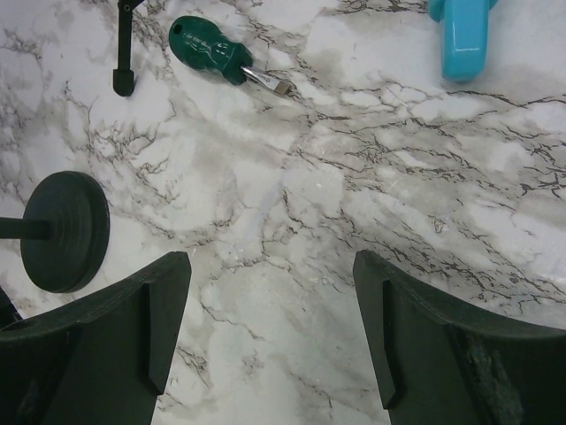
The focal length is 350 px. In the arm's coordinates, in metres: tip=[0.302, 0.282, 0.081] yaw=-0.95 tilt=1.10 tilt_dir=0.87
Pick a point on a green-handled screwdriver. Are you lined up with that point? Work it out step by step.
Green-handled screwdriver: at (212, 52)
Spot straight below the gripper: (323, 263)
Gap right in the picture ≈ -0.061 m
Gap up in the picture ≈ 0.137 m
Picture right, in the arm's axes = (cos(yaw), sin(yaw)) = (cos(-0.95), sin(-0.95)) = (0.582, -0.813)
Picture up, in the arm's axes = (-sin(yaw), cos(yaw)) = (0.813, 0.582)
Move = gap right * picture right + gap up * picture up = -0.061 * (0.582, -0.813) + 0.137 * (0.813, 0.582) = (0.076, 0.129) m
Target = tip + move = (0.302, 0.282) + (0.076, 0.129) = (0.378, 0.411) m
Distance to move = sqrt(0.076^2 + 0.129^2) = 0.150 m
Lined up (within 0.02 m)? 0.150 >= 0.02, so no
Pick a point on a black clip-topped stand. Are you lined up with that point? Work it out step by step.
Black clip-topped stand: at (66, 230)
Spot straight below the gripper: (323, 263)
Gap right in the picture ≈ -0.221 m
Gap up in the picture ≈ 0.031 m
Picture right, in the arm's axes = (cos(yaw), sin(yaw)) = (cos(-0.95), sin(-0.95)) = (0.582, -0.813)
Picture up, in the arm's axes = (-sin(yaw), cos(yaw)) = (0.813, 0.582)
Move = gap right * picture right + gap up * picture up = -0.221 * (0.582, -0.813) + 0.031 * (0.813, 0.582) = (-0.103, 0.198) m
Target = tip + move = (0.302, 0.282) + (-0.103, 0.198) = (0.199, 0.480) m
Distance to move = sqrt((-0.103)^2 + 0.198^2) = 0.223 m
Lined up (within 0.02 m)? 0.223 >= 0.02, so no
